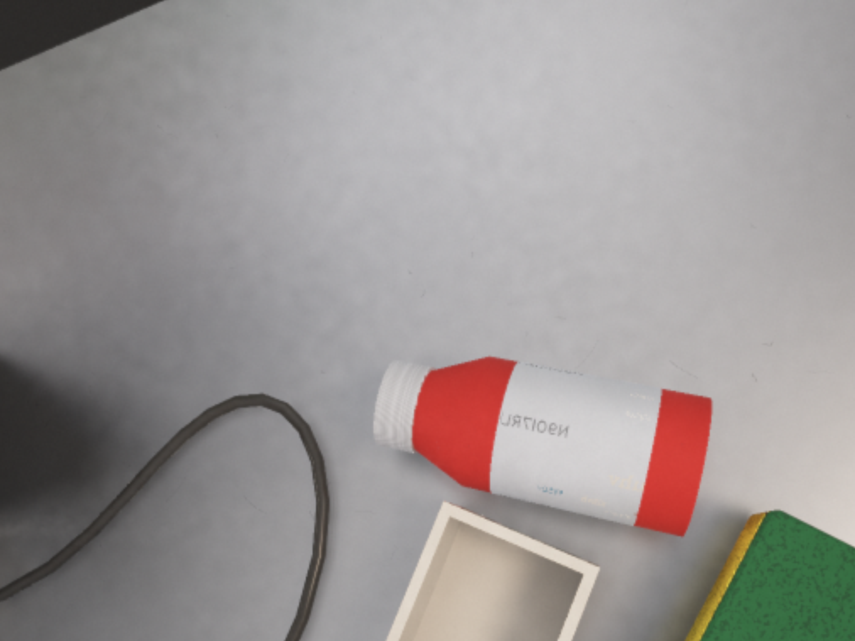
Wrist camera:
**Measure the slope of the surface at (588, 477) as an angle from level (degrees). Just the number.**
32

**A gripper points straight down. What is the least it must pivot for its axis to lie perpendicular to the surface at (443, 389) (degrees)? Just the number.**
32

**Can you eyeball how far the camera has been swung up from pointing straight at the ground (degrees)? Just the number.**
19

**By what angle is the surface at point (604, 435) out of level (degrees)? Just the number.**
3

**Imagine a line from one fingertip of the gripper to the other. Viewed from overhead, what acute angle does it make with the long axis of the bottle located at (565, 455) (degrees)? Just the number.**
13

